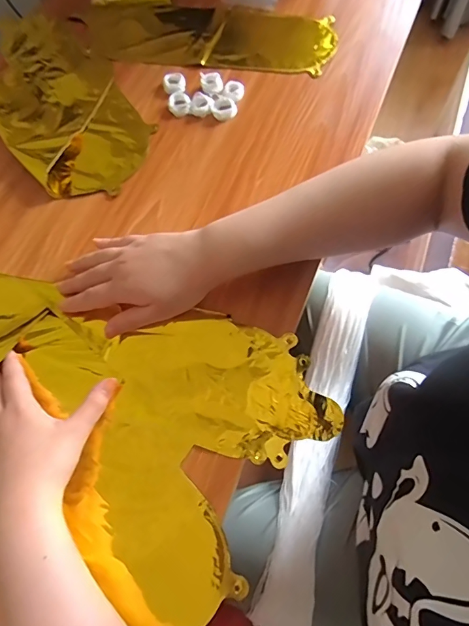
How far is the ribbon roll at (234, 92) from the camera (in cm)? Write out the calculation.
Edges: (225, 84), (243, 96)
True span ≈ 2.8 cm
Apparent span = √((243 - 225)² + (96 - 84)²) = 22 px
Focal length ≈ 400 px
Depth = focal length · true span / apparent span = 400 · 2.8 / 22 = 50.9 cm
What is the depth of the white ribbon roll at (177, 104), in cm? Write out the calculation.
Edges: (179, 91), (179, 118)
True span ≈ 3.5 cm
Apparent span = 118 - 91 = 27 px
Depth = focal length · true span / apparent span = 400 · 3.5 / 27 = 51.9 cm
